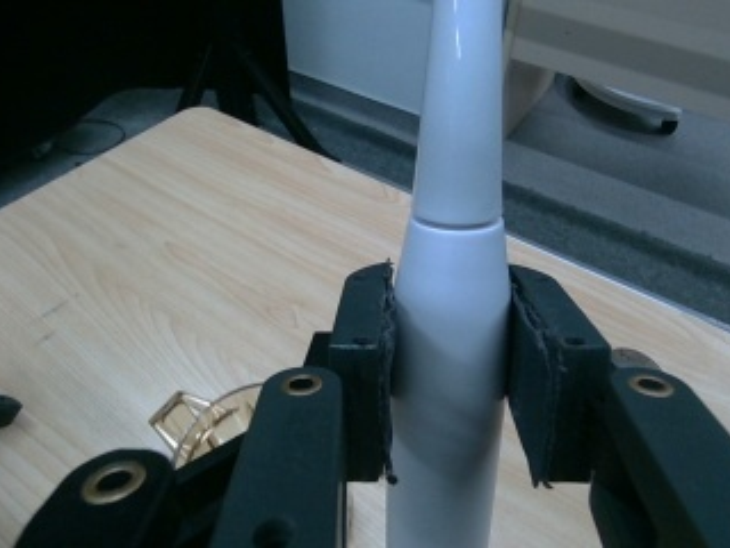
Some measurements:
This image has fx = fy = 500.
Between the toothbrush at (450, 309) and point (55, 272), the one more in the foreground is the toothbrush at (450, 309).
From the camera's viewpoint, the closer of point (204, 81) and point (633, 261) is point (633, 261).
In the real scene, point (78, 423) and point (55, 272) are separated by 14.9 centimetres, point to point.
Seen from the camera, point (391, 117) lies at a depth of 161.3 centimetres.
